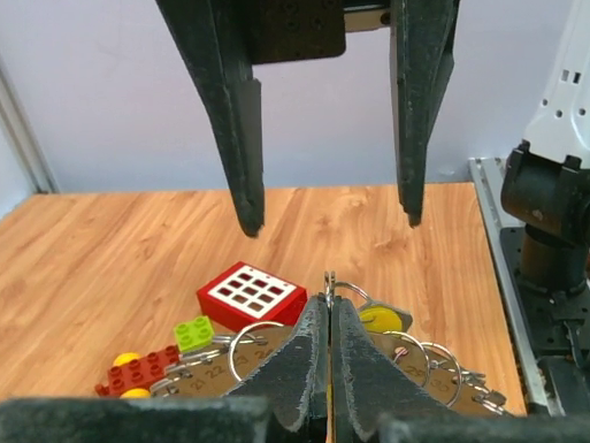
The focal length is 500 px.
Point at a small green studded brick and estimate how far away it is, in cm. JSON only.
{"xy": [193, 333], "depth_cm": 43.5}
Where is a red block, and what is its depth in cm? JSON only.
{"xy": [139, 373], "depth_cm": 42.2}
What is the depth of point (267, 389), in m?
0.082
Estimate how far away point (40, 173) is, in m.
0.848
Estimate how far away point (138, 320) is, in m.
0.528
